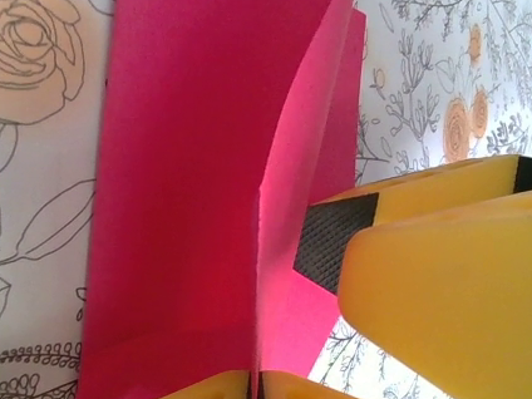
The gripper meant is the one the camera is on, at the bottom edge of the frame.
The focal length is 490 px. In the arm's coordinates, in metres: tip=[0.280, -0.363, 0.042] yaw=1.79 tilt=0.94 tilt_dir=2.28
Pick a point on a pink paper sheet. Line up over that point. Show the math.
Pink paper sheet: at (230, 30)
Going straight down, the gripper lands at: (255, 391)
Offset right in the picture ≈ 0.016 m, after correcting for the viewing angle (in raw pixels, the point is left of the landing spot)
Offset up in the picture ≈ 0.075 m
Picture right, in the arm's axes = (cos(yaw), sin(yaw)) = (cos(1.79), sin(1.79)) = (-0.217, 0.976)
Picture up, in the arm's axes = (-sin(yaw), cos(yaw)) = (-0.976, -0.217)
Move = offset right × picture right + offset up × picture up = 0.016 × (-0.217, 0.976) + 0.075 × (-0.976, -0.217) = (-0.077, -0.001) m
Target = tip + move = (0.280, -0.363) + (-0.077, -0.001) = (0.203, -0.364) m
Distance to move = √((-0.077)² + (-0.001)²) = 0.077 m
Already lined up (within 0.02 m)? 0.077 ≥ 0.02, so no
